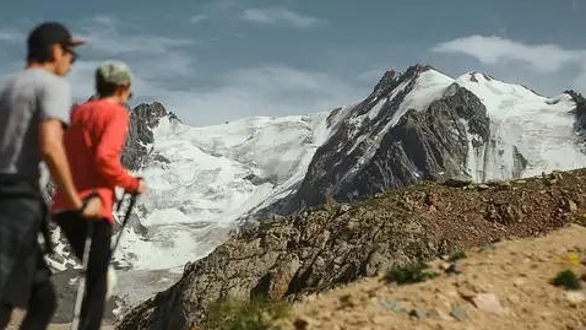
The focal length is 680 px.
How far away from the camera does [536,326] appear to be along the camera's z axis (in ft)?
30.6

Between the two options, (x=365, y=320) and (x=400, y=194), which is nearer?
(x=365, y=320)

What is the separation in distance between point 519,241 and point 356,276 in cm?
787

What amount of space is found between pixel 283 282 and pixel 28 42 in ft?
53.6

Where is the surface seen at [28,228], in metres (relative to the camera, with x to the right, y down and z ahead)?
(-2.14, 0.52, 5.30)

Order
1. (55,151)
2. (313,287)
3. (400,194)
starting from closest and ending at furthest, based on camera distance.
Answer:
(55,151) → (313,287) → (400,194)

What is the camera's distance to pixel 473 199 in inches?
909

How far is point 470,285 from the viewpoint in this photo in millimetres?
9891

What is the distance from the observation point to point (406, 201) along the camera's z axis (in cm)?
2326

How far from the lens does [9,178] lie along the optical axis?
5.32 m

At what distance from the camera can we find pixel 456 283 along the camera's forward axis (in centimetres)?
988

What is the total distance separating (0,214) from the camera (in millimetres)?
5218

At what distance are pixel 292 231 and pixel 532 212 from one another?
786 centimetres

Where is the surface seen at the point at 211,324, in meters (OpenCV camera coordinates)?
(-1.53, 3.00, 12.53)

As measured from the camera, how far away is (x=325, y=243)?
22.4m

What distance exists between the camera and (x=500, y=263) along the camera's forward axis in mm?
10880

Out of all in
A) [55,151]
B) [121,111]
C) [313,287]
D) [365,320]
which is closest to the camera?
[55,151]

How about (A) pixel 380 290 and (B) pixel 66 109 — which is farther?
(A) pixel 380 290

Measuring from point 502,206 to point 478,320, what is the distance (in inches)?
537

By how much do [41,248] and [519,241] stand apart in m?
9.12

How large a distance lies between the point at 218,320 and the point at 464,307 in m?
4.59

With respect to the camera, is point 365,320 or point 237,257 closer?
point 365,320

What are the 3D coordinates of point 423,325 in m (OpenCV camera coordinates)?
(1.65, 2.05, 8.71)
